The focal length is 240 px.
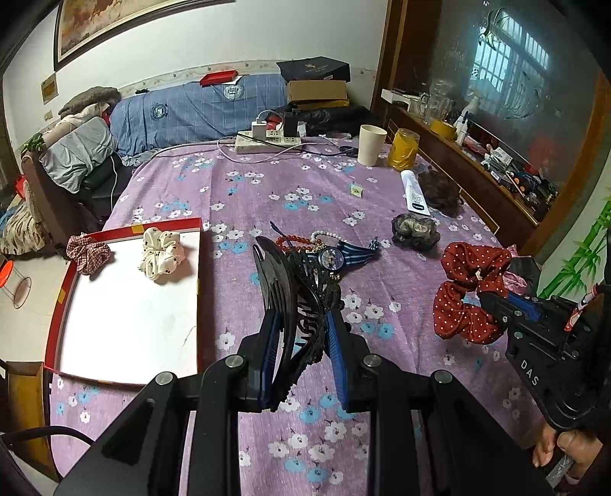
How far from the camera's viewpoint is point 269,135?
597 millimetres

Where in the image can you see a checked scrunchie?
[87,250]

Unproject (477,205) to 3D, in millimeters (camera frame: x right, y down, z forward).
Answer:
(572, -166, 610)

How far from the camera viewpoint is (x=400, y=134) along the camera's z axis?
1.746 ft

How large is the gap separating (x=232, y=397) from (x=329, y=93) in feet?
4.72

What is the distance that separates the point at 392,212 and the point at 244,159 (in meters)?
0.39

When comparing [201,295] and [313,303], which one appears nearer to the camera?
[313,303]

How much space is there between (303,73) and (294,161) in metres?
0.98

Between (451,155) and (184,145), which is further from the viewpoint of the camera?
(451,155)

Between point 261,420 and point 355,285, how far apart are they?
223 mm

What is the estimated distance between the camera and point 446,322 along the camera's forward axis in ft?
0.59

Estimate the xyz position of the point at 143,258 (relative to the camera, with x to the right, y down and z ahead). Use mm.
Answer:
(-236, 4, 287)

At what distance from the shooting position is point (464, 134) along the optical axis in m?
0.64

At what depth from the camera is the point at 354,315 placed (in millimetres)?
302

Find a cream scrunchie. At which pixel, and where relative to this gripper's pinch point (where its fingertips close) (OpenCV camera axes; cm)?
[161,253], offset (-20.2, -3.8, 15.9)

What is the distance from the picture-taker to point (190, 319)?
268 millimetres

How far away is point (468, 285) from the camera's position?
174 millimetres

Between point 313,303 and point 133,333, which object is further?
point 133,333

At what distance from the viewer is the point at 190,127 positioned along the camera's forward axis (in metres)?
1.32

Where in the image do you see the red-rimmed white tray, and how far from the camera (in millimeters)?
(130, 317), 250 millimeters
